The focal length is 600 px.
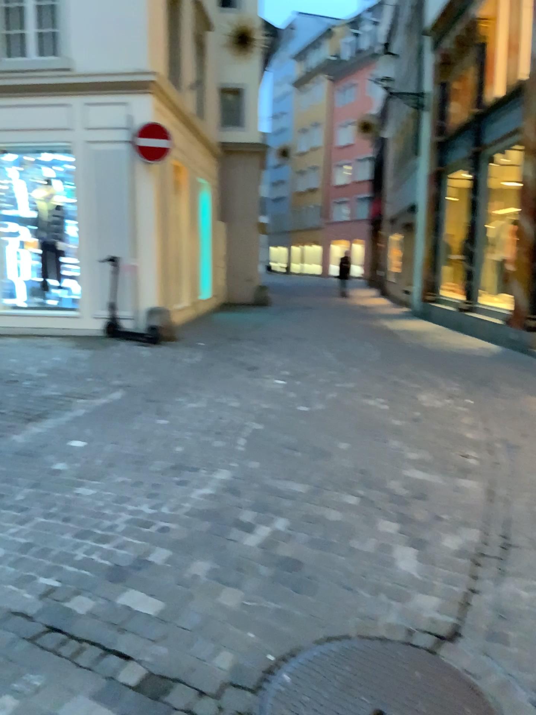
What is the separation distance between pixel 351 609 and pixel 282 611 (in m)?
0.26

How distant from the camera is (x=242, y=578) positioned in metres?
2.41

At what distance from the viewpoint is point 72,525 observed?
2.83 m

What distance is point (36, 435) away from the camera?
13.9ft

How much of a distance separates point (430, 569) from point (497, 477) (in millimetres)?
1220

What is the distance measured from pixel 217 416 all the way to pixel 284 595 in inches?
94.1

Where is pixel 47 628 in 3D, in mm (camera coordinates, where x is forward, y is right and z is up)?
(2066, -760, -965)

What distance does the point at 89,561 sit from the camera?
2502mm

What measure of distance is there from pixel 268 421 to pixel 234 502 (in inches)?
55.8

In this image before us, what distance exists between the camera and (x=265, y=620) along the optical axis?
216 cm

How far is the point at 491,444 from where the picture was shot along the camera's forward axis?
409cm

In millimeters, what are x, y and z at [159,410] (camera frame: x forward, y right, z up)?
(4789, -865, -489)

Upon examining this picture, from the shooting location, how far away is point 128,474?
3451 mm

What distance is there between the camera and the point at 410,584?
2400 mm

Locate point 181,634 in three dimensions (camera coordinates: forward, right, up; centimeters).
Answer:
(207, -30, -98)

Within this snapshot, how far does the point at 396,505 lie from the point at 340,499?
289 mm

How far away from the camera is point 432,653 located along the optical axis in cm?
201
